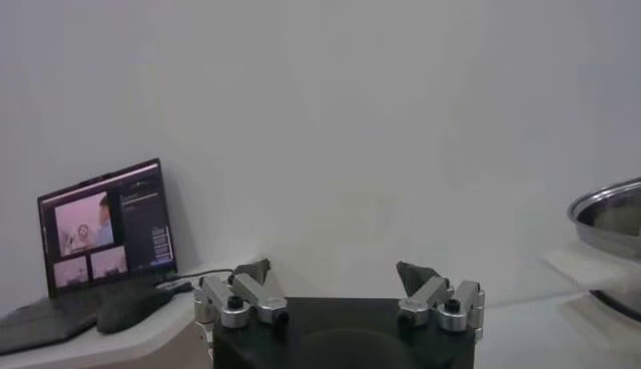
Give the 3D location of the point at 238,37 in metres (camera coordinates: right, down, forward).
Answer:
(-0.176, -0.327, 0.707)

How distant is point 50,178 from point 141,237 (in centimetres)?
33.2

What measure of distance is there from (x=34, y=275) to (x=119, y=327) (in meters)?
0.63

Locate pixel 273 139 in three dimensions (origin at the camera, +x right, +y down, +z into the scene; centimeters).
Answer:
(-9.8, -10.5, 69.6)

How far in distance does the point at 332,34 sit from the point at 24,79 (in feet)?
2.63

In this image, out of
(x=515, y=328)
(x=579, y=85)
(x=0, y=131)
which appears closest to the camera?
(x=515, y=328)

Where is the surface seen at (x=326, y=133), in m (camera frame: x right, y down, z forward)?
(0.011, -0.113, 0.672)

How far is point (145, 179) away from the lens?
73.9cm

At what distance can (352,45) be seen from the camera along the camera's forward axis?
2.147ft

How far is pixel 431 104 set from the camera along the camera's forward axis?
62.6 cm

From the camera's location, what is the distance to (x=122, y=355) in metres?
0.38

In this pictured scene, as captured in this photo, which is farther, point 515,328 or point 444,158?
point 444,158

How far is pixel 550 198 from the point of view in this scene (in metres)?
0.58

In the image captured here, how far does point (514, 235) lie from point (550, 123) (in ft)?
0.68

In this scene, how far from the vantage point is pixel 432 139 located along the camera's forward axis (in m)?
0.63

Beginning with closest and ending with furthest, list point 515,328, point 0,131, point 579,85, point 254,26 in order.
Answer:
point 515,328 → point 579,85 → point 254,26 → point 0,131

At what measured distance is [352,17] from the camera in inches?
25.68

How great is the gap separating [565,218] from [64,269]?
3.527ft

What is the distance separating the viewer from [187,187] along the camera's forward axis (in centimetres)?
74.5

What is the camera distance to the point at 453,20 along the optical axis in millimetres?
613

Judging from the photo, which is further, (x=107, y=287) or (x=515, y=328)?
(x=107, y=287)

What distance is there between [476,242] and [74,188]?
2.988ft

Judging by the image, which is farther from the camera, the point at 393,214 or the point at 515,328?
the point at 393,214
